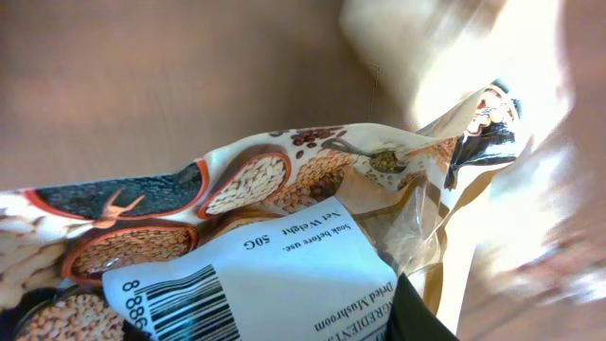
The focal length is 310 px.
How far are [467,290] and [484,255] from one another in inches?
1.02

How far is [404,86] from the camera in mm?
199

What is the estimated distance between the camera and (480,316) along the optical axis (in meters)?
0.203

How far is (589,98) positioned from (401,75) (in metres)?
0.148

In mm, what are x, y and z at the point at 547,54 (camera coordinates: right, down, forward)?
(177, -82, 217)

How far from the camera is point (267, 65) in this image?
187mm

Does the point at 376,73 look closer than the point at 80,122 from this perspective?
No

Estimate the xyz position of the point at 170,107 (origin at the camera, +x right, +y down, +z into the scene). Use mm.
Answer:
(-75, -36, 178)

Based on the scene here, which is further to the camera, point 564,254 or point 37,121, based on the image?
point 564,254

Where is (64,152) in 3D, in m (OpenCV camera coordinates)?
(-0.130, -0.009, 0.169)

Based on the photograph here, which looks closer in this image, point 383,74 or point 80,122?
point 80,122

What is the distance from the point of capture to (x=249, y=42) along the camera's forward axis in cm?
18.6

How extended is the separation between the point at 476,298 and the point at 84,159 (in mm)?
257

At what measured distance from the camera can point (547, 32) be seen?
21.8 centimetres

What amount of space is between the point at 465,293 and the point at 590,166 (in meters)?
0.133

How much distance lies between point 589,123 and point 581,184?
4.5cm

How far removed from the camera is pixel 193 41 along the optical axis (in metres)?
0.181

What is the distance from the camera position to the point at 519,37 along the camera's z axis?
0.702ft

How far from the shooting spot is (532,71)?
8.46 inches

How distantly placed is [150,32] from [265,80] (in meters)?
0.072

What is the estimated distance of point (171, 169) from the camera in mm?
177
